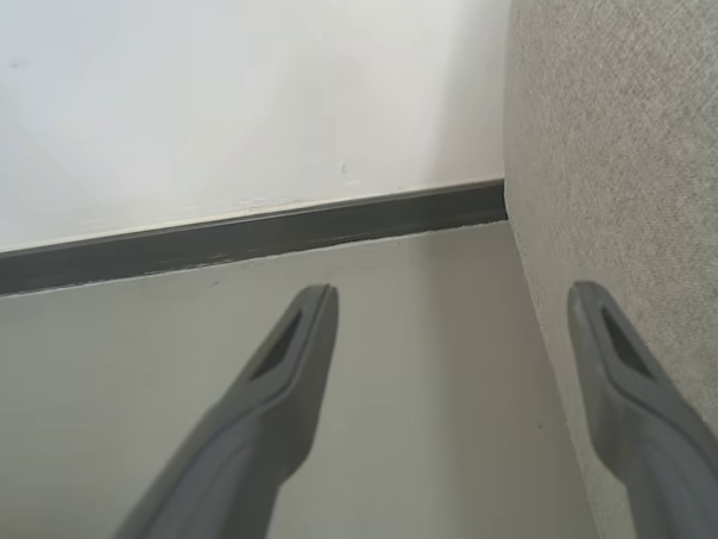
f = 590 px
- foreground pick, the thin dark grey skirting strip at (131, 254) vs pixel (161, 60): pixel (161, 60)
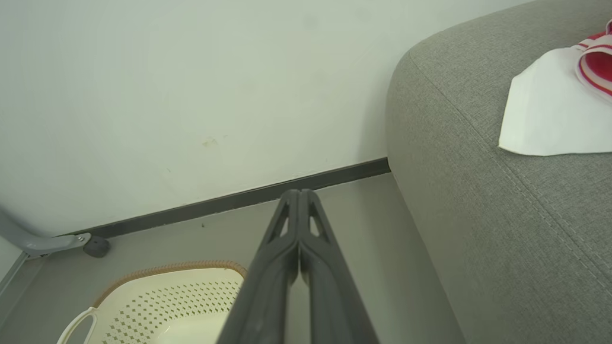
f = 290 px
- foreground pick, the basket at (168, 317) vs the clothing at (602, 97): the clothing
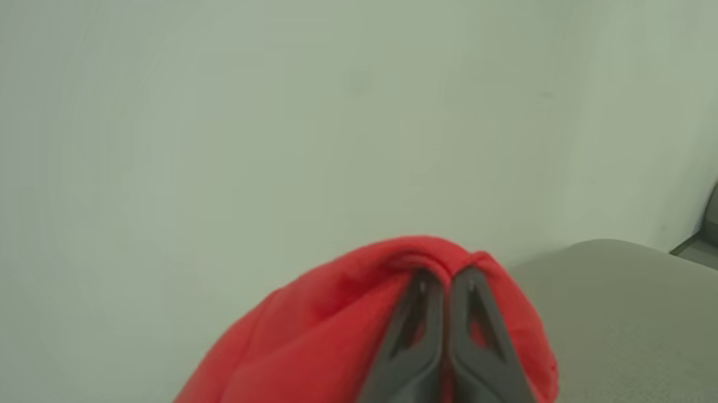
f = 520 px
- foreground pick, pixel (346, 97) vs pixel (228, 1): pixel (228, 1)
